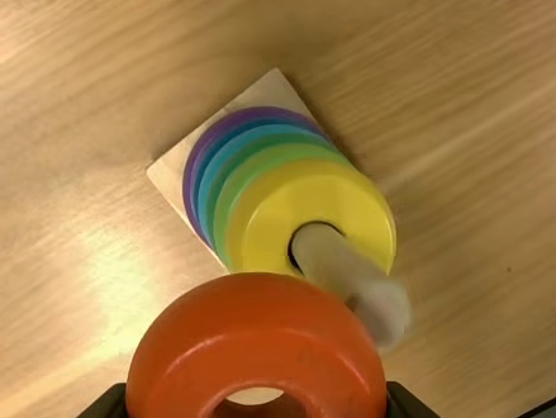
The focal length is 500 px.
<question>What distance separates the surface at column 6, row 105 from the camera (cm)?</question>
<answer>Looks like 25.0 centimeters.</answer>
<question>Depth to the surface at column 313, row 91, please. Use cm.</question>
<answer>The surface at column 313, row 91 sits about 26.9 centimeters away.</answer>
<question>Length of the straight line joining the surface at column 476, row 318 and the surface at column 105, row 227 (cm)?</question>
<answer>Around 23.0 centimeters.</answer>
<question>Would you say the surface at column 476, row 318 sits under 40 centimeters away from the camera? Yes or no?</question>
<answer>Yes</answer>
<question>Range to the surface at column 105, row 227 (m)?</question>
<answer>The surface at column 105, row 227 sits about 0.270 meters away.</answer>
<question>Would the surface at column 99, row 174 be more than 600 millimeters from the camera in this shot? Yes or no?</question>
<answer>No</answer>
